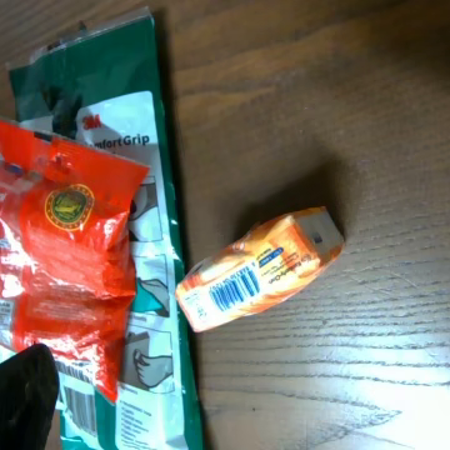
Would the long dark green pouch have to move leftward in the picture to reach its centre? No.
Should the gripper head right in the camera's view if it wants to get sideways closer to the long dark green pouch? No.
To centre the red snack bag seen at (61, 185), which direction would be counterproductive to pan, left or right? Right.
